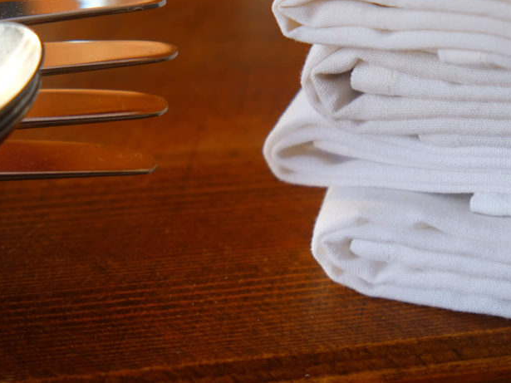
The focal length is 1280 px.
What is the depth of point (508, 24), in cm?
47.3
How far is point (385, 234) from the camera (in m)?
0.513
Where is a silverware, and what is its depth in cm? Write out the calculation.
Location: (90, 106)
Opposite edges: (25, 115), (166, 103)
Apparent size = √((166 - 25)² + (115 - 103)²) = 142 px
Physical size ≈ 6.0 cm
Distance = focal length · physical size / apparent size = 1280 · 6.0 / 142 = 54.1 cm
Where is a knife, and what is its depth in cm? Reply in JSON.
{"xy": [56, 161], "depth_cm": 55.0}
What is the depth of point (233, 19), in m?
0.707
